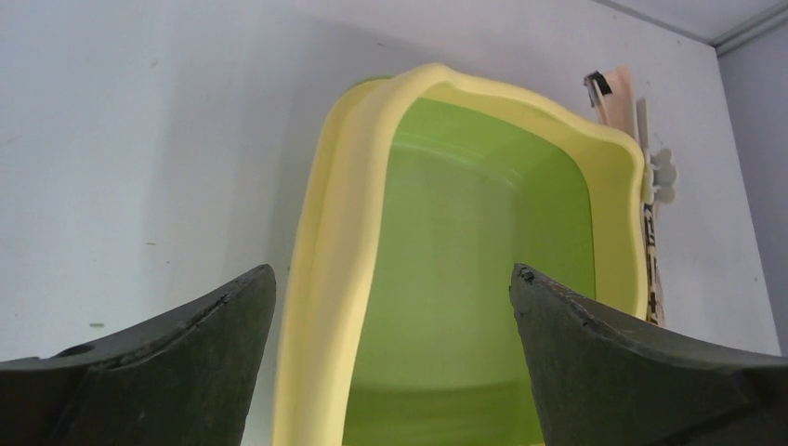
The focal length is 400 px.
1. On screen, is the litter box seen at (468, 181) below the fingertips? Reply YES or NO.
NO.
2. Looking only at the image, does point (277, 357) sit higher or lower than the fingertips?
In the image, point (277, 357) appears lower than the fingertips.
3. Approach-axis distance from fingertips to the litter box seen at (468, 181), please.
Close to 23.7 cm.
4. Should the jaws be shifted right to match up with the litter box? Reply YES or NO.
YES.
